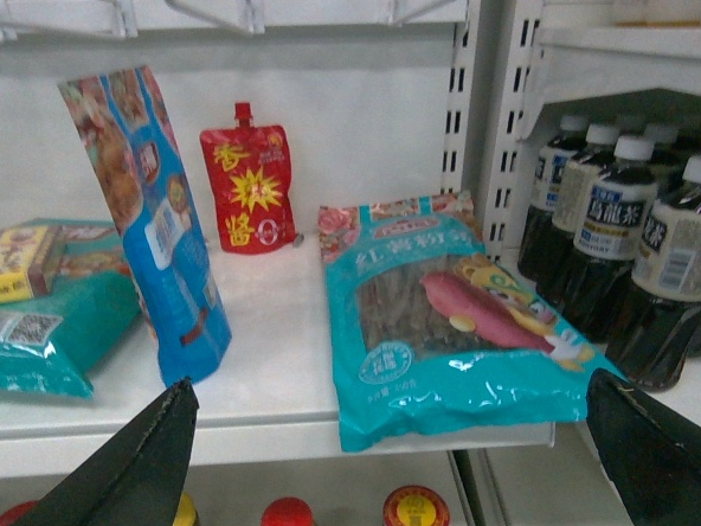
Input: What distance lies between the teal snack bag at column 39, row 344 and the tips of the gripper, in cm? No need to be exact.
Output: 32 centimetres, roughly.
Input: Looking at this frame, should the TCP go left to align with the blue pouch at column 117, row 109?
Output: yes
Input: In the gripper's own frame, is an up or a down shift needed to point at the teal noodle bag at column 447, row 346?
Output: To aim directly at the teal noodle bag at column 447, row 346, the end effector must shift, in its own frame, down.
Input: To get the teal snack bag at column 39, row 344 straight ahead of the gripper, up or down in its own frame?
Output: For pointing at the teal snack bag at column 39, row 344, the required vertical shift in the tool frame is down.
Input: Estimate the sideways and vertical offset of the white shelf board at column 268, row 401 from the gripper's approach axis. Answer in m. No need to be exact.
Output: Move the gripper 0.06 metres to the left and 0.18 metres down.
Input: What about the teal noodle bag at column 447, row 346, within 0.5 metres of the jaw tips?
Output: yes
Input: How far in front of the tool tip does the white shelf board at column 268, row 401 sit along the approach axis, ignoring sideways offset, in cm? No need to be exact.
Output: 19 centimetres in the pointing direction.
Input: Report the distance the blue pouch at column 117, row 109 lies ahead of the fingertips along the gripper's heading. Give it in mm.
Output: Looks like 246 millimetres.
